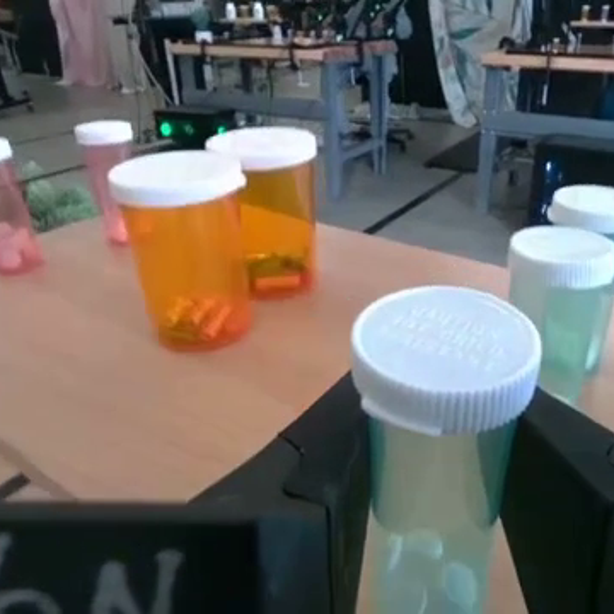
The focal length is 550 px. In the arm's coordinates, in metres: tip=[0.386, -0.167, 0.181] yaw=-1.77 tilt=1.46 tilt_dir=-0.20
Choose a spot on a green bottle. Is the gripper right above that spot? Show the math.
Green bottle: pixel (440, 425)
Spot straight below the gripper: (431, 548)
Gap right in the picture ≈ 0.000 m
Gap up in the picture ≈ -0.026 m (measured in the arm's xy plane; from this camera angle, the point appears above the landing spot)
Picture right, in the arm's axes = (cos(yaw), sin(yaw)) = (cos(-1.77), sin(-1.77)) = (-0.198, -0.980)
Picture up, in the arm's axes = (-sin(yaw), cos(yaw)) = (0.980, -0.198)
Move = gap right * picture right + gap up * picture up = 0.000 * (-0.198, -0.980) + (-0.026) * (0.980, -0.198) = (-0.025, 0.005) m
New position = tip + move = (0.386, -0.167) + (-0.025, 0.005) = (0.361, -0.162) m
Length of the move = sqrt((-0.025)^2 + 0.005^2) = 0.025 m
Lined up (within 0.02 m)? 0.025 >= 0.02, so no
